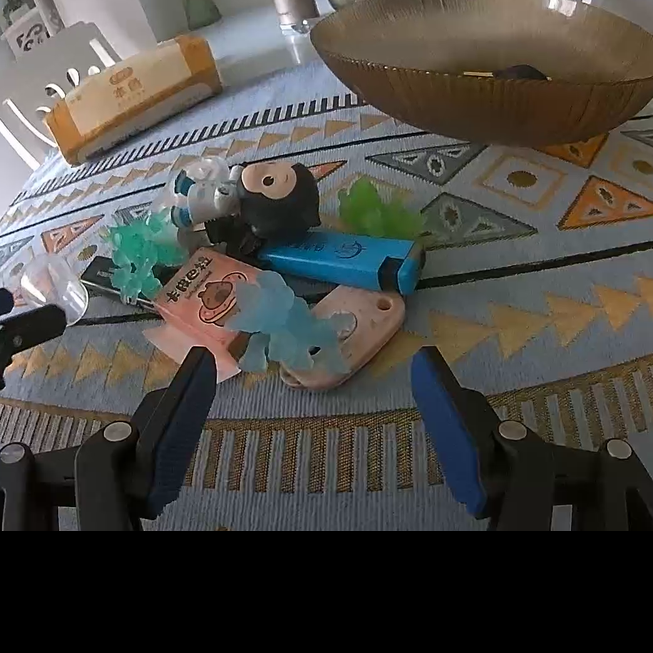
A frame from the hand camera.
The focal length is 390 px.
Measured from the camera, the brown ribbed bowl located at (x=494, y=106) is 6 inches away.
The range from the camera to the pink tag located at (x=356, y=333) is 6 inches.
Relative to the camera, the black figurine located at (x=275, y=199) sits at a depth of 6 inches.
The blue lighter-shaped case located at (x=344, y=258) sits 6 inches from the camera.
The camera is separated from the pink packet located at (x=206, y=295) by 6 inches.
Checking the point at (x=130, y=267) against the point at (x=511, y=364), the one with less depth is the point at (x=511, y=364).
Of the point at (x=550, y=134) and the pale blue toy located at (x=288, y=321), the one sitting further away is the point at (x=550, y=134).
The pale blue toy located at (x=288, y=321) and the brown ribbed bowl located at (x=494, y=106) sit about 5 inches from each other.
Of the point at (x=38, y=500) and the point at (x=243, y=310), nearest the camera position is the point at (x=38, y=500).
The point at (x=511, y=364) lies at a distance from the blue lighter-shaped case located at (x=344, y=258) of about 3 inches.
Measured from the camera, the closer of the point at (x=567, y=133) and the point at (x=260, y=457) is the point at (x=260, y=457).
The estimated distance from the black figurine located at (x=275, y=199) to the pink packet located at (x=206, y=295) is 2 inches.
